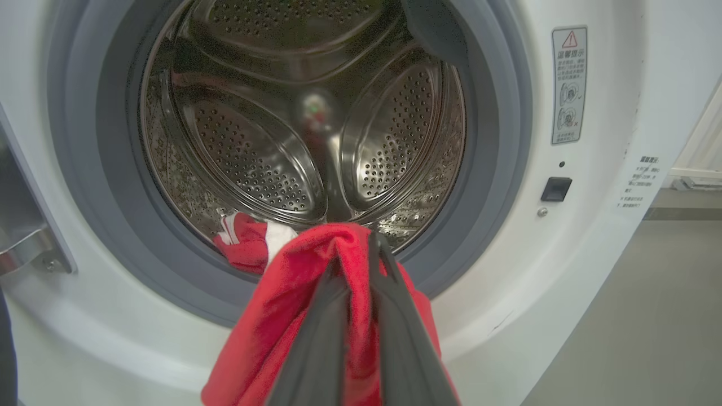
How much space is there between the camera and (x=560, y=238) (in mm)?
244

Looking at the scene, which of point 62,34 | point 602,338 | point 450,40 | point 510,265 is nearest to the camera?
point 62,34

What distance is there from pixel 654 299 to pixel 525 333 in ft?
2.58

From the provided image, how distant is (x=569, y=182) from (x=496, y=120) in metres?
0.09

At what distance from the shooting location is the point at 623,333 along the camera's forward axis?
2.050 feet

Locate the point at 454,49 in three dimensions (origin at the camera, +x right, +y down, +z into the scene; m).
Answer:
(0.065, -0.101, 0.186)

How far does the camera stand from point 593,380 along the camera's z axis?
52.6 cm

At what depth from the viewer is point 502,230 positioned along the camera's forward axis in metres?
0.24

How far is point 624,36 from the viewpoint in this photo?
0.16m

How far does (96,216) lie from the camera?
0.590 ft

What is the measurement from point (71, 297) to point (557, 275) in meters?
0.41

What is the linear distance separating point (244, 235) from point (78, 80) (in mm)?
186

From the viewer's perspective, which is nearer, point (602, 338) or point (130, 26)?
point (130, 26)

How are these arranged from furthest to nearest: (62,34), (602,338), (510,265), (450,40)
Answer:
1. (602,338)
2. (510,265)
3. (450,40)
4. (62,34)

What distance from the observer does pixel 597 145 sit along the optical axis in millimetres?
206

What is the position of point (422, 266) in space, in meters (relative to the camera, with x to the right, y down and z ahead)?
(0.062, 0.068, 0.271)

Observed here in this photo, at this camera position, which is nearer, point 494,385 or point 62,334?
point 62,334

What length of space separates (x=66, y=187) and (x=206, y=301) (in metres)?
0.13

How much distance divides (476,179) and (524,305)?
0.14 meters

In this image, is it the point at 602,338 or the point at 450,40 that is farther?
the point at 602,338

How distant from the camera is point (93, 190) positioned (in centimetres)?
17.4

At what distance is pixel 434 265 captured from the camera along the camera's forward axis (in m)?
0.26

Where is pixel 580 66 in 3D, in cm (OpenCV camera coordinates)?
(14.8, -8.7, 17.9)
